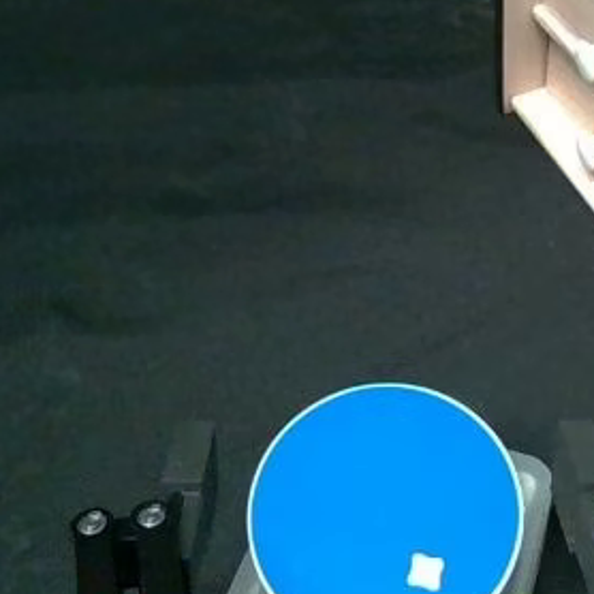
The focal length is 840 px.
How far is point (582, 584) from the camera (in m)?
0.20
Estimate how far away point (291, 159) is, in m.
0.32
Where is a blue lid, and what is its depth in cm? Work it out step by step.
Location: (383, 501)
Edges: (249, 509), (521, 498)
Span in pixels = sqrt((521 - 249)**2 + (509 - 498)**2) = 272 px
Physical span ~ 5.3 cm
Depth = focal length * physical span / span in pixels = 840 * 5.3 / 272 = 16.4 cm
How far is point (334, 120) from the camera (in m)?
0.33
